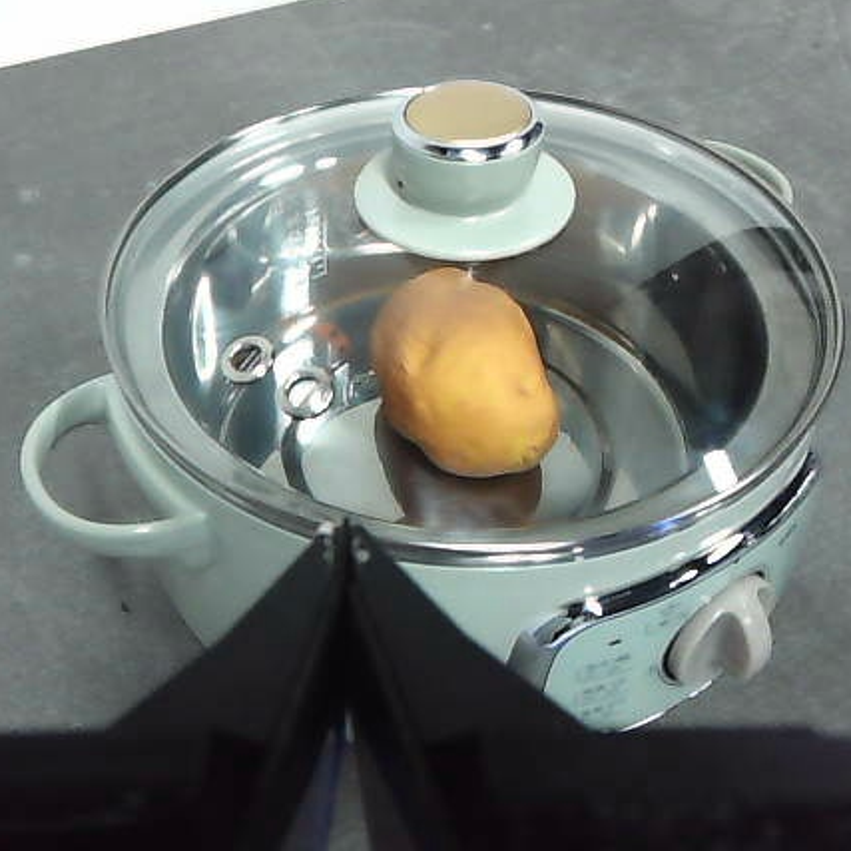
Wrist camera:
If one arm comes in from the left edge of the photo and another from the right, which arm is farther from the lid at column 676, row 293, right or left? left
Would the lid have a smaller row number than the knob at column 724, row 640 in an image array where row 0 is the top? yes
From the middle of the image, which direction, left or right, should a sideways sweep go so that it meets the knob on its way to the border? right
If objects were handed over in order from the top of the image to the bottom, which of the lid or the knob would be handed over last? the knob
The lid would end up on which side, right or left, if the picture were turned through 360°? right
